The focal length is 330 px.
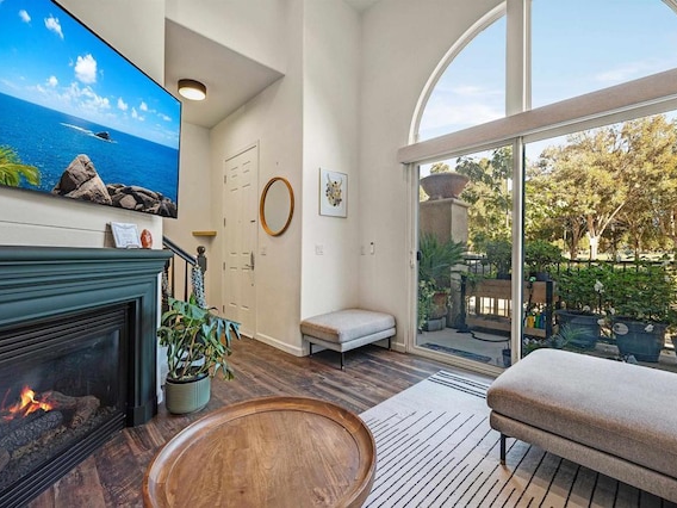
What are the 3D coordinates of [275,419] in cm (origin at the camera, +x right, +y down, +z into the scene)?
(-25, 65, 131)

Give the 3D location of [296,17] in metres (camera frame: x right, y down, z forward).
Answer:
(-0.43, -2.43, 3.39)

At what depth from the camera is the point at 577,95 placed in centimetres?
240

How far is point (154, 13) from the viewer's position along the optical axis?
2.28 metres

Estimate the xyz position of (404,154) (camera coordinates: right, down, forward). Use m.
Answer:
(0.69, -1.03, 3.39)

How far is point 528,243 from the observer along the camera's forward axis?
8.92ft

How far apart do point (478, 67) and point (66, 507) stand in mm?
4080

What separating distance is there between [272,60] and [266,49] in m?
0.11

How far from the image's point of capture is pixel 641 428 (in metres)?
1.28

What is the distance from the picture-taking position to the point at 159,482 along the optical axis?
3.12ft

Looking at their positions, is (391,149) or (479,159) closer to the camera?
(479,159)

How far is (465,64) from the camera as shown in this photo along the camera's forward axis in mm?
3142

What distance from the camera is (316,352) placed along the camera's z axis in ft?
11.3

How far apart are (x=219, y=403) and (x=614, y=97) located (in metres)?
3.45

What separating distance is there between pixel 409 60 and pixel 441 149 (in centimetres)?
111

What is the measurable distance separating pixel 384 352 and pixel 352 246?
124 centimetres

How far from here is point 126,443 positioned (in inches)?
73.6

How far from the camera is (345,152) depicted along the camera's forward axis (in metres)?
3.75

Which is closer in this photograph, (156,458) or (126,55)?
(156,458)

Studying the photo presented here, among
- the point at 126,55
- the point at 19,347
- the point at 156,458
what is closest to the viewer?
the point at 156,458

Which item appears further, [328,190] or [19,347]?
[328,190]

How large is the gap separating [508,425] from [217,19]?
3.83 meters

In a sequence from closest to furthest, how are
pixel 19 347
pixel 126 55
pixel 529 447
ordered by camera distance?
pixel 19 347
pixel 529 447
pixel 126 55
